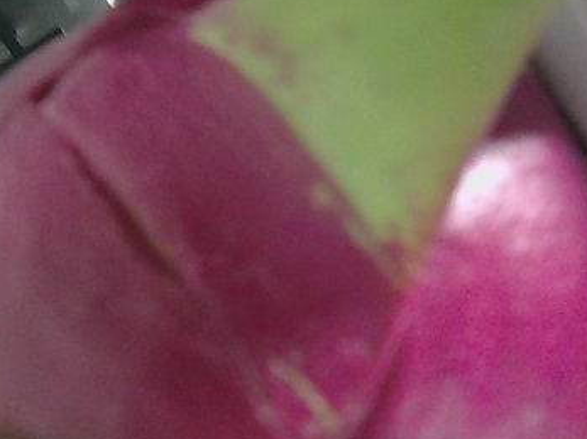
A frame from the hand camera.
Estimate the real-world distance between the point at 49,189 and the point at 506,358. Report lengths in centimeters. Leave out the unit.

4.7

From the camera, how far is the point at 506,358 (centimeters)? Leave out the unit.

7.8

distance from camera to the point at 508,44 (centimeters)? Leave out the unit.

7.3

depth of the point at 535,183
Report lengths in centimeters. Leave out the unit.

7.9

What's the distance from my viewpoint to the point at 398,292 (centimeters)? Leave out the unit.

7.4

